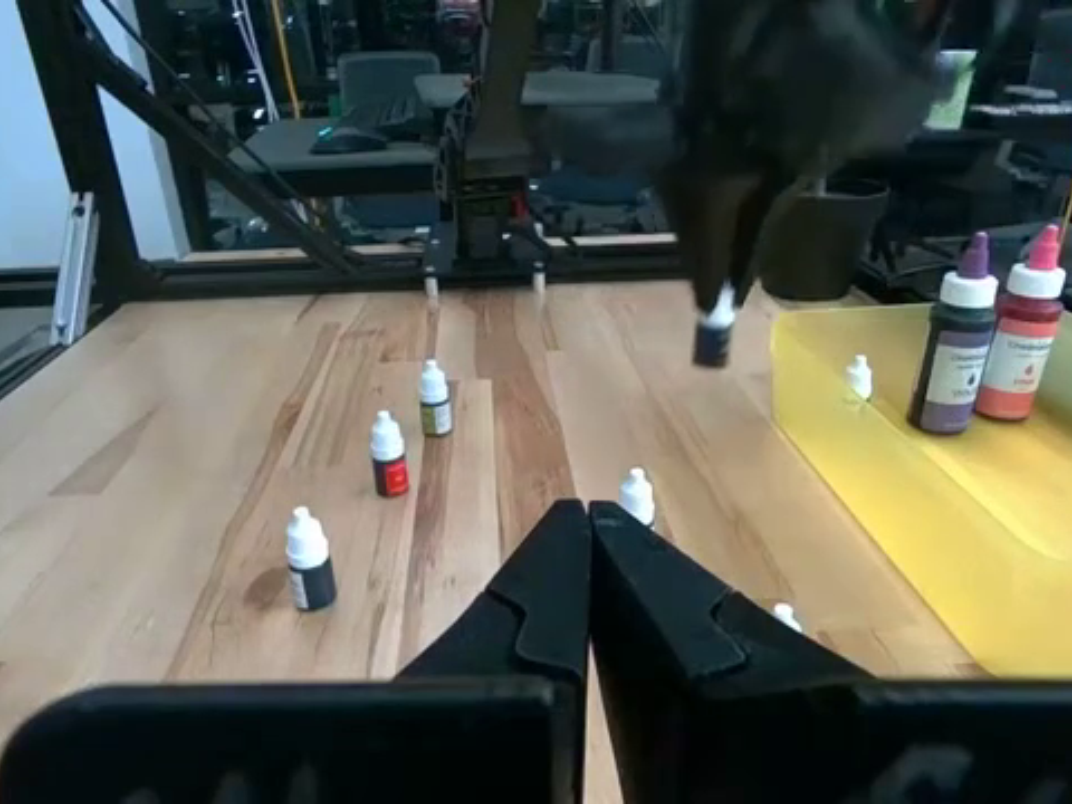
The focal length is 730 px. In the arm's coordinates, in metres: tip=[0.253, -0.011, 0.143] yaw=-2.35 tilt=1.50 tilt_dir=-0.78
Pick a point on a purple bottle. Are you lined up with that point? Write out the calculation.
Purple bottle: at (961, 316)
Spot straight below the gripper: below the picture
Offset right in the picture ≈ 0.246 m
Offset up in the picture ≈ 0.310 m
Picture right, in the arm's axes = (cos(yaw), sin(yaw)) = (cos(-2.35), sin(-2.35)) = (-0.703, -0.711)
Picture up, in the arm's axes = (-sin(yaw), cos(yaw)) = (0.711, -0.703)
Move = offset right × picture right + offset up × picture up = 0.246 × (-0.703, -0.711) + 0.310 × (0.711, -0.703) = (0.047, -0.393) m
Goal = tip + move = (0.253, -0.011) + (0.047, -0.393) = (0.300, -0.404) m
Length of the move = √(0.047² + (-0.393)²) = 0.396 m
Lined up (within 0.02 m)? 0.396 ≥ 0.02, so no
